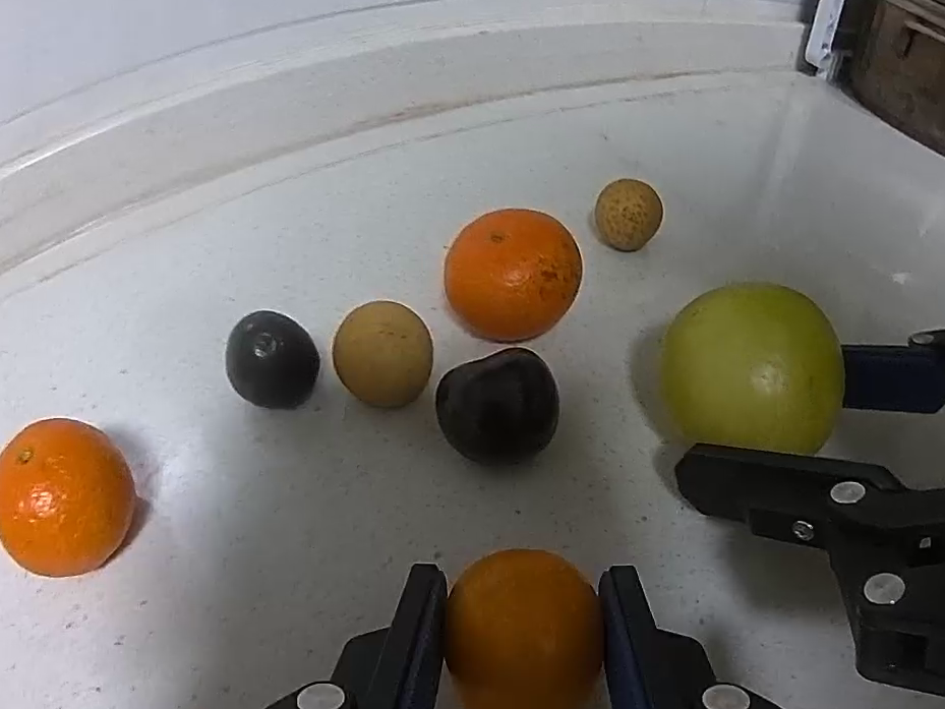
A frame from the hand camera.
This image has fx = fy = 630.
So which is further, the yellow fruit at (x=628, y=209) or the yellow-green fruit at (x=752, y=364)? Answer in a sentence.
When the yellow fruit at (x=628, y=209) and the yellow-green fruit at (x=752, y=364) are compared by camera distance, the farther is the yellow fruit.

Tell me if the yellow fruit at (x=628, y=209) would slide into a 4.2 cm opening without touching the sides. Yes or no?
Yes.

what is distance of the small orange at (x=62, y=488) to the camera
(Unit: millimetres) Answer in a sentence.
From where the picture was taken, the small orange at (x=62, y=488) is about 114 mm away.

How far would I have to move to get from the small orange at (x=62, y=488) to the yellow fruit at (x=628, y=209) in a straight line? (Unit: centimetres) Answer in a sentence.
In the real scene, the small orange at (x=62, y=488) and the yellow fruit at (x=628, y=209) are separated by 19.9 cm, point to point.

